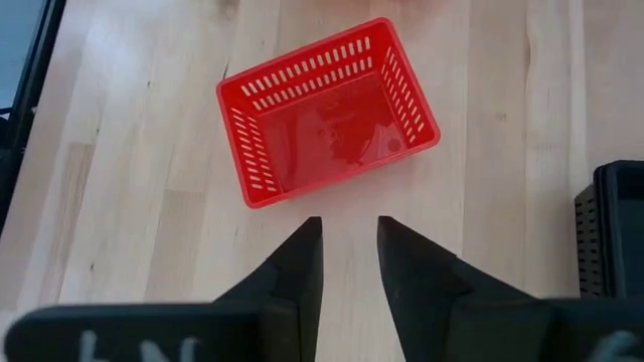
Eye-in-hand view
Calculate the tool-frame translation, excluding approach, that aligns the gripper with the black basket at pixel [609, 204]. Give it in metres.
0.171 right, 0.030 down

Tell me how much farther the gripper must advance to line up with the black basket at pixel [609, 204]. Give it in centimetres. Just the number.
9.1

